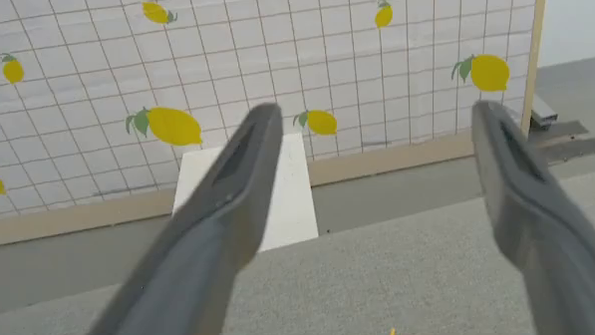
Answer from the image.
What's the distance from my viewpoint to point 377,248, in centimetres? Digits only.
41.8
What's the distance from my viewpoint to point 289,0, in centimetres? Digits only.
75.1
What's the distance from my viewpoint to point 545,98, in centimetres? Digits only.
111.1
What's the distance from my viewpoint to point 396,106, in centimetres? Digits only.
90.4
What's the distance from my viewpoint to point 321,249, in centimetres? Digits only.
43.1
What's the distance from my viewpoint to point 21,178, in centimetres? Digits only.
91.5
